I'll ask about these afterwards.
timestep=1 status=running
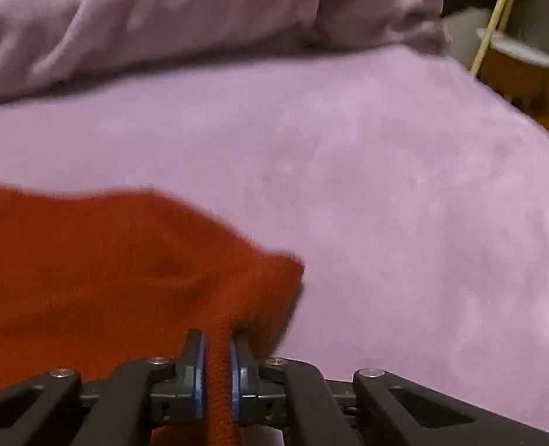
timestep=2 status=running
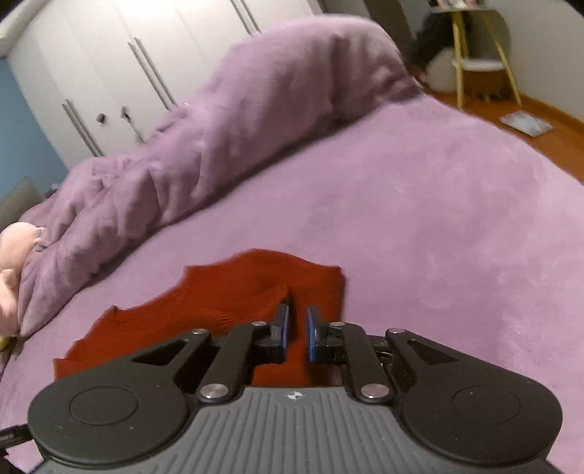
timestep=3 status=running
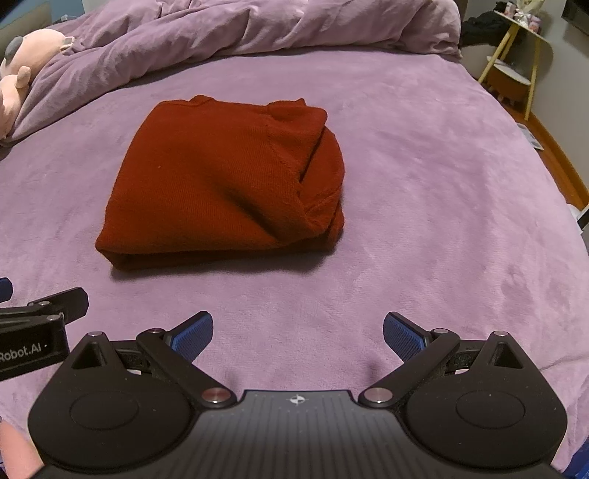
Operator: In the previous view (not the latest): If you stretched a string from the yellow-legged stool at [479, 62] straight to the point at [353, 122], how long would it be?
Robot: 1.663 m
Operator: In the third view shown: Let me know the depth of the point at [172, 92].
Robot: 0.425 m
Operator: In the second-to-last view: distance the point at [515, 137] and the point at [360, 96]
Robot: 0.279 m
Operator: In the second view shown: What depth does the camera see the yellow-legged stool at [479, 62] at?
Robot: 1.177 m
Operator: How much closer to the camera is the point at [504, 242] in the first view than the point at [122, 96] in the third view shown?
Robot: 0.218 m
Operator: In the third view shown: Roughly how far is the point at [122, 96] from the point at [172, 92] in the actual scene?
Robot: 0.156 m
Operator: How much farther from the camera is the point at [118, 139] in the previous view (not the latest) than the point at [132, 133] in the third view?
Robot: 1.364 m
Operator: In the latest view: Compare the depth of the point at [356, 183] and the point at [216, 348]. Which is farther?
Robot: the point at [356, 183]
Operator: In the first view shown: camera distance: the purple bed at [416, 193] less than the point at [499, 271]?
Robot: no
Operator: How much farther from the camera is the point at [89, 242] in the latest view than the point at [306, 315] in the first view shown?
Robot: 0.063 m
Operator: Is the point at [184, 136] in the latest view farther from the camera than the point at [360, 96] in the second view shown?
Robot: no
